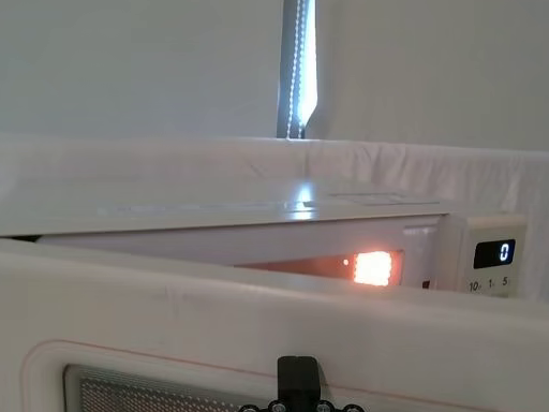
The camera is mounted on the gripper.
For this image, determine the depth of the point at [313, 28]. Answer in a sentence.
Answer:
The distance between the lens and the point at [313, 28] is 881 millimetres.
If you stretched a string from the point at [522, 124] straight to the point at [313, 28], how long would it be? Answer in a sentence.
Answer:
The Euclidean distance from the point at [522, 124] to the point at [313, 28] measures 684 millimetres.
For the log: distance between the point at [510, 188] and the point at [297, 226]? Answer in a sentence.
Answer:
The distance separating the point at [510, 188] and the point at [297, 226] is roughly 777 millimetres.
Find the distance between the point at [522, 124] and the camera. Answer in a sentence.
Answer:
In this image, the depth of the point at [522, 124] is roughly 1170 millimetres.
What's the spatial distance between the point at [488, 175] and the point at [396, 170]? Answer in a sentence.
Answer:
The distance from the point at [488, 175] to the point at [396, 170] is 243 millimetres.
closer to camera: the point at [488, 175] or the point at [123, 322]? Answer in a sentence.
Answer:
From the camera's viewpoint, the closer of the point at [488, 175] and the point at [123, 322] is the point at [123, 322].
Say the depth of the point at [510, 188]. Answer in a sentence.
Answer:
The distance between the lens and the point at [510, 188] is 897 millimetres.
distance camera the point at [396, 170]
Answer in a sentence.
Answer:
The point at [396, 170] appears at a camera distance of 752 millimetres.
